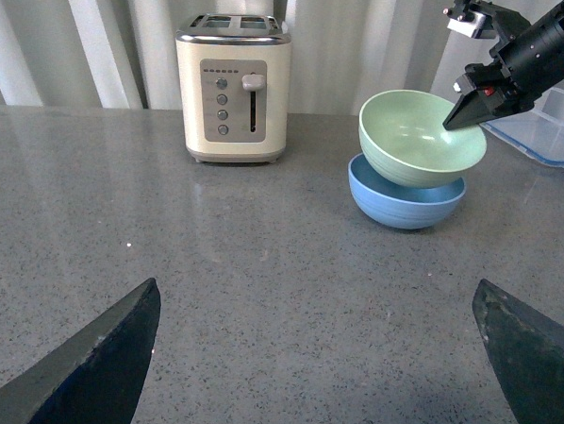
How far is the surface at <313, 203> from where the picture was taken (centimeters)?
~48 cm
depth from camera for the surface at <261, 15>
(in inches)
~25 in
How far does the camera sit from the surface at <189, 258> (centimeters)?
~38 cm
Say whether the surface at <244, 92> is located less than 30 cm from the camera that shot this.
no
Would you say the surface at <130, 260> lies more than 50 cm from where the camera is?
no
